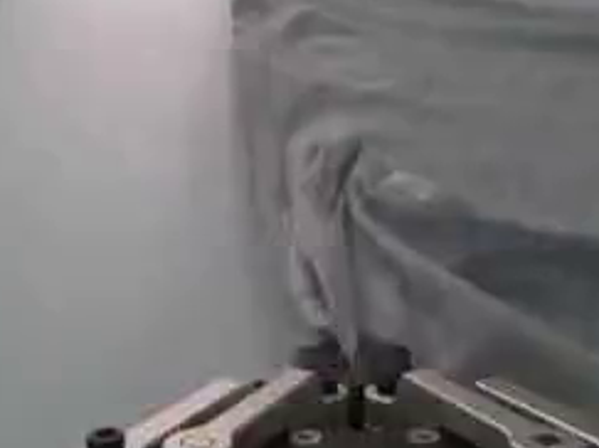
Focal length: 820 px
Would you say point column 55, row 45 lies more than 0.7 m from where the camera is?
nope

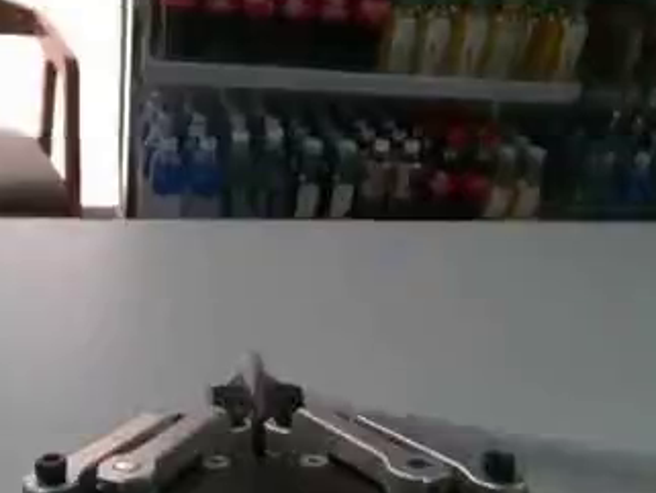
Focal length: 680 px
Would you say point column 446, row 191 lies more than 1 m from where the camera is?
yep

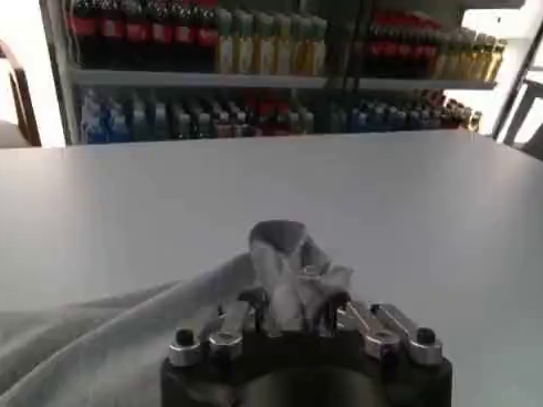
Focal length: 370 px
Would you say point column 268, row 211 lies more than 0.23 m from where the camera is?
yep

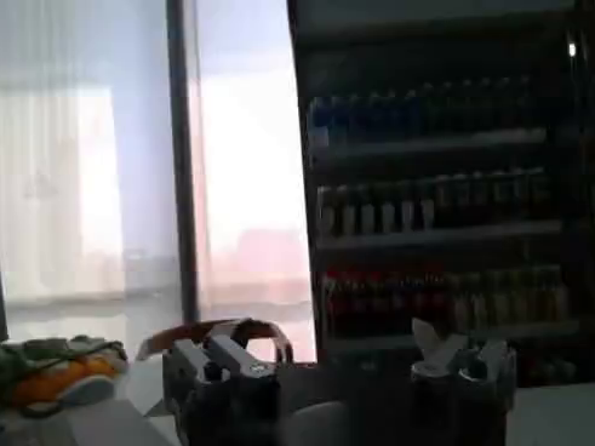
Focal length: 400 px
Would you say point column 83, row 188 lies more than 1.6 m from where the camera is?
yep

